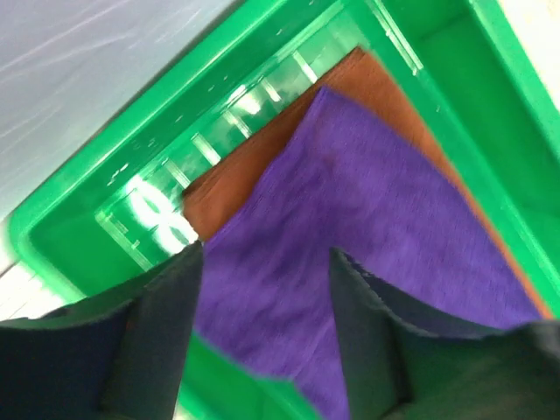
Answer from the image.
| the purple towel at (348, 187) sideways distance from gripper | 1.7 inches to the right. |
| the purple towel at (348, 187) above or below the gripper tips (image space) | Above. |
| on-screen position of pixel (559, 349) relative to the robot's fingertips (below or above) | Below. |
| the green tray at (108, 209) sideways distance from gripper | 4.1 inches to the left. |
